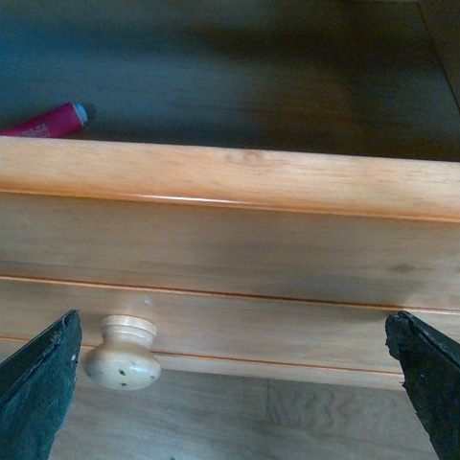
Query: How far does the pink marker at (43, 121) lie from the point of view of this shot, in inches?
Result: The camera is 8.8 inches from the pink marker at (43, 121).
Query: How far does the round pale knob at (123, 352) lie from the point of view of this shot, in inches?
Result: The camera is 4.1 inches from the round pale knob at (123, 352).
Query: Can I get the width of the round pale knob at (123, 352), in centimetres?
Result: Around 1.8 centimetres across.
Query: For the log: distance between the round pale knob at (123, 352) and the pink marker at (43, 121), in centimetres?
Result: About 17.1 centimetres, straight-line.
